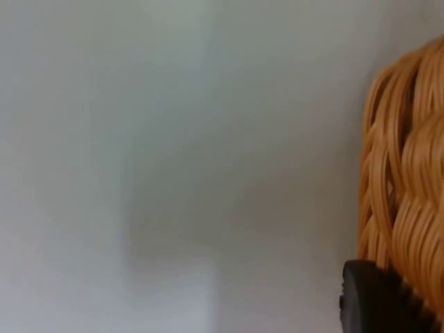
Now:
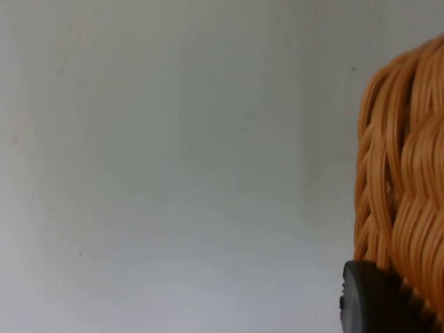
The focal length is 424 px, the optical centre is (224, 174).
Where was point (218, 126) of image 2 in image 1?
[277, 170]
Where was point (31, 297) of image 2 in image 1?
out of view
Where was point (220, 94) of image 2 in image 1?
[287, 110]
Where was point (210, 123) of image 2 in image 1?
[262, 165]
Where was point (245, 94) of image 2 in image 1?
[333, 112]
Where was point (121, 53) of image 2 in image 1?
[97, 23]
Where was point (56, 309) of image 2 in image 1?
out of view
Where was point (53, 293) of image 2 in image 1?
out of view
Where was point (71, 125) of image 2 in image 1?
out of view
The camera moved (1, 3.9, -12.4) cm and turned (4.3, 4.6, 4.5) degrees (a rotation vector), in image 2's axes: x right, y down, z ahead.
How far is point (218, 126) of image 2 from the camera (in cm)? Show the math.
Same point in image 1: (277, 170)
Lens distortion: small
Corrected for the turn = (277, 170) rotated by (-4.3, -4.6, -4.5) degrees = (244, 199)
Disparity in y = 199 - 126 = 73 px
Pixels from centre = 199 - 174 = 25 px
Depth = (focal length * move down - pixels from centre * move ahead) / disparity = (424 * 3.9 - 25 * (-12.4)) / 73 = (1653.6 - (-310)) / 73 = 1963.6 / 73 = 26.9 cm
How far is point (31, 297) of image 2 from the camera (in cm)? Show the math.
Same point in image 1: out of view, so can't triangulate
Depth by eye ~ 23.8 cm
